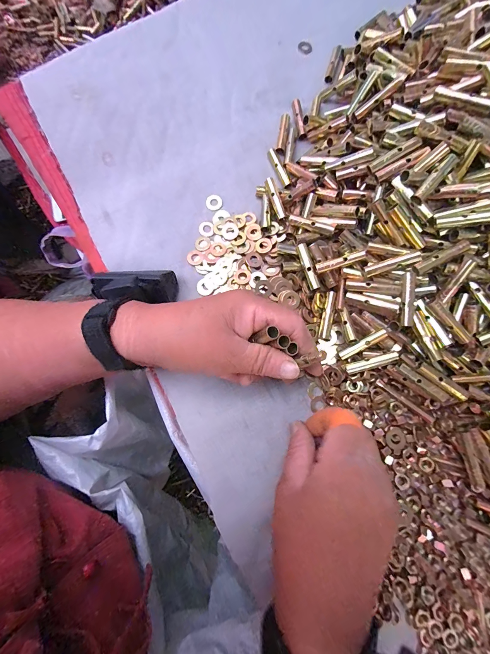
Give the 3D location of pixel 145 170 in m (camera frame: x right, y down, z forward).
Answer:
(-0.104, -0.163, 0.302)

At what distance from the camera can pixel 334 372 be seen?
0.259m

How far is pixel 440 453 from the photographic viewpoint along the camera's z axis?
0.828 ft

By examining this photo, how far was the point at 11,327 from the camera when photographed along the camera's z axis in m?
0.243

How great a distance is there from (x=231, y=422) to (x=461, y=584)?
21.7cm

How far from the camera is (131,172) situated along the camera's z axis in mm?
300

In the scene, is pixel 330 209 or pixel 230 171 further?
pixel 230 171

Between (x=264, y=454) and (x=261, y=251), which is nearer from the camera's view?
(x=264, y=454)

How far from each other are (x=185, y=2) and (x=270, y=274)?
1.180ft

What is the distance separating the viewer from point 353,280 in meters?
0.255

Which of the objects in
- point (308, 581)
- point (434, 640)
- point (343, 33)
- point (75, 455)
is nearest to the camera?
point (308, 581)

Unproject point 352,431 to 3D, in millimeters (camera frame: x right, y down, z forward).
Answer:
(72, 70, 196)

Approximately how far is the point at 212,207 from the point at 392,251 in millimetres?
179

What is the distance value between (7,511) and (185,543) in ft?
1.084

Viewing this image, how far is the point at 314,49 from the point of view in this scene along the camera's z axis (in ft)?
1.120

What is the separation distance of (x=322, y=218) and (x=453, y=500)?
0.271 meters

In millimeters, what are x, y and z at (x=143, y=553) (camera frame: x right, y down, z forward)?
(-98, 218, 280)

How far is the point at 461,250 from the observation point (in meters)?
0.227

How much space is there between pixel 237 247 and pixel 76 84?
0.245 metres

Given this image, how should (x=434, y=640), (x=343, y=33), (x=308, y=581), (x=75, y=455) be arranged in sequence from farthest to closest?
(x=343, y=33) > (x=75, y=455) > (x=434, y=640) > (x=308, y=581)

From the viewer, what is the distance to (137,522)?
0.290 meters

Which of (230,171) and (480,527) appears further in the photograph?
(230,171)

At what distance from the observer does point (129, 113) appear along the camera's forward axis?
1.001 ft
